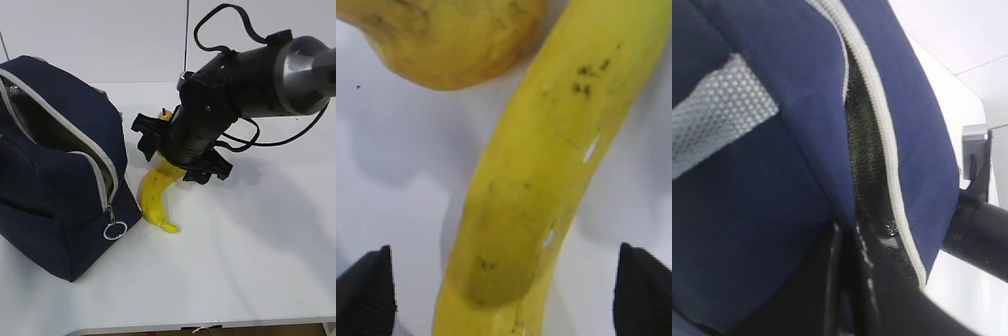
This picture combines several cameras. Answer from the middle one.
Would a move to the left bring the gripper in line with the banana @ (551, 190)? no
Fingertips to the pear @ (430, 22), what's the distance? About 2.9 inches from the pear @ (430, 22).
fingertips to the banana @ (551, 190), forward component along the gripper's pointing direction only? 0.9 inches ahead.
In the gripper's own coordinates, how far up or down is the banana @ (551, 190) from its approach axis? Moving 0.6 inches up aligns it.
